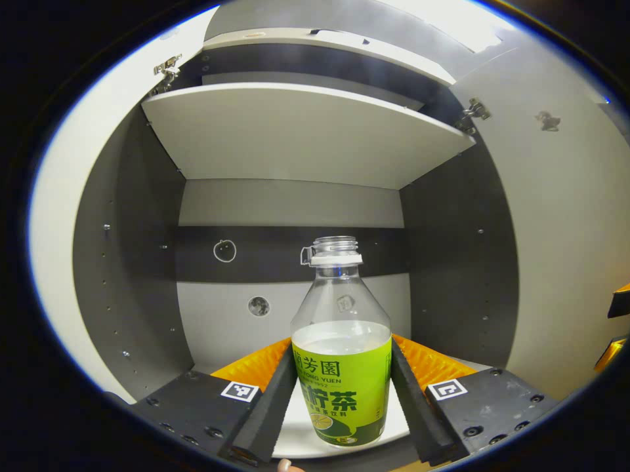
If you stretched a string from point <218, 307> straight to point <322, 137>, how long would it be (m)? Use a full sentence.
The distance separating point <218, 307> and point <322, 137> is roughly 0.376 m.
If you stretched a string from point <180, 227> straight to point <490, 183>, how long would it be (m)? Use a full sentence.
The distance separating point <180, 227> and point <490, 183> is roughly 0.555 m.
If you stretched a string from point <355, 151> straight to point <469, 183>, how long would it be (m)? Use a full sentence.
The distance separating point <355, 151> and point <469, 183> is roughly 0.212 m.
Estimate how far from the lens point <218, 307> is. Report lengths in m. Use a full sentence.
In this image, the depth of point <218, 307> is roughly 0.341 m.
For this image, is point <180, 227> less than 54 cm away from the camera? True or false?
true
